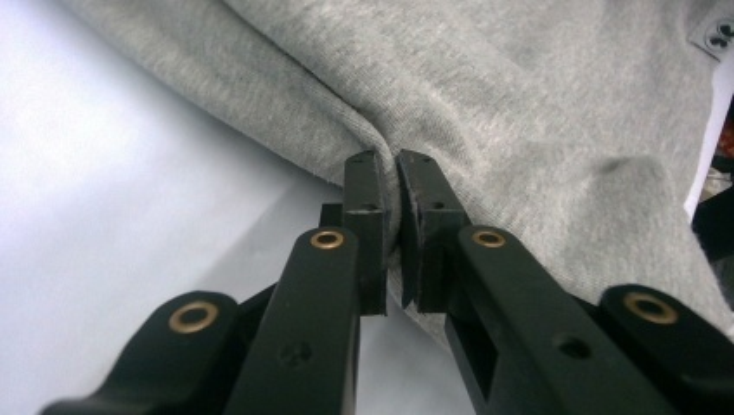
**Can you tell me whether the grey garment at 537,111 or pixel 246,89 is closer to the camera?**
pixel 246,89

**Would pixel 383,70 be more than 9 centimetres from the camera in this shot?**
yes

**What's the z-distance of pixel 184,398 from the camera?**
4.9 centimetres

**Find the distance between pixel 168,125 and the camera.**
12.5 centimetres

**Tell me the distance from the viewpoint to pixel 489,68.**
15.7 centimetres

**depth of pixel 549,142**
15.6 centimetres

